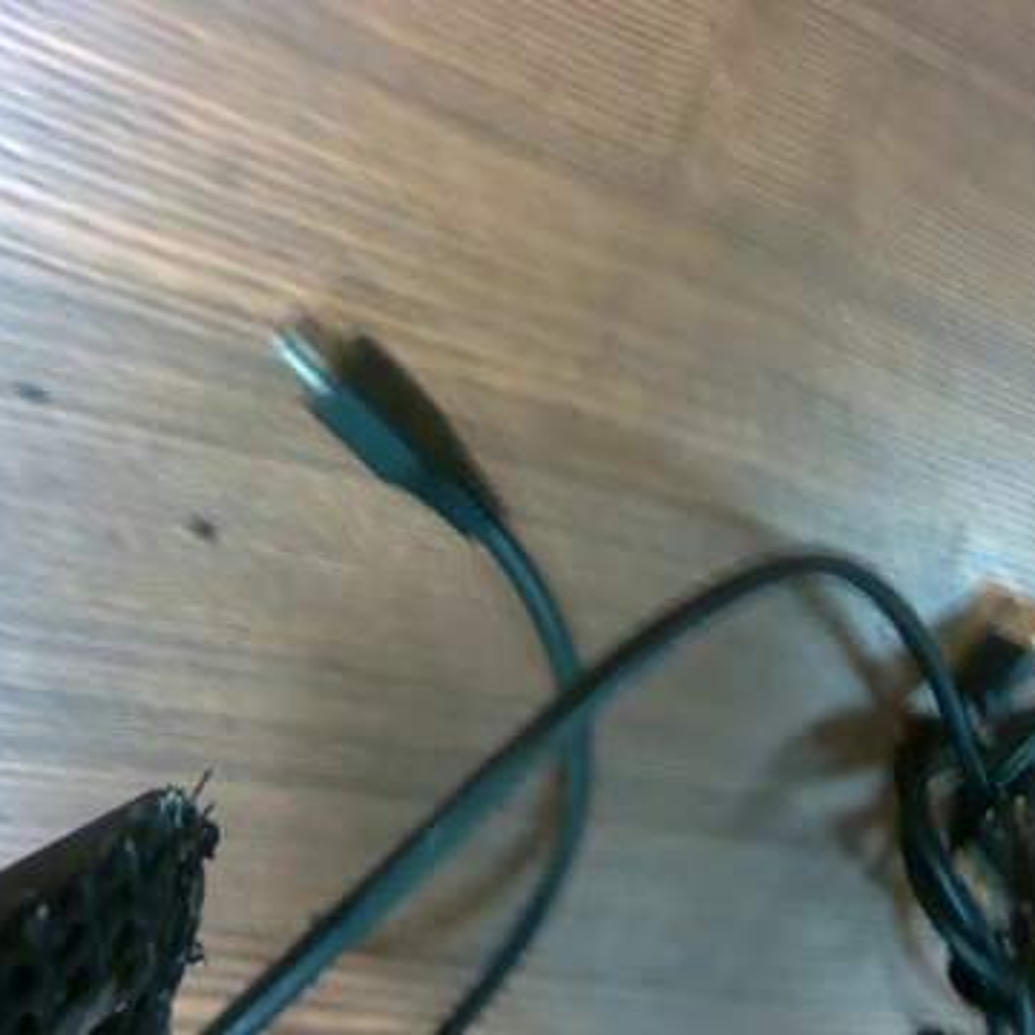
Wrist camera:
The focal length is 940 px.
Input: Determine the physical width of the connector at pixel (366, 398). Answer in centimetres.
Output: Approximately 1.7 centimetres
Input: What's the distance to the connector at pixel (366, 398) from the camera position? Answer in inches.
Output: Approximately 6.9 inches
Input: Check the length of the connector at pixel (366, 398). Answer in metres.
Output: Approximately 0.053 metres
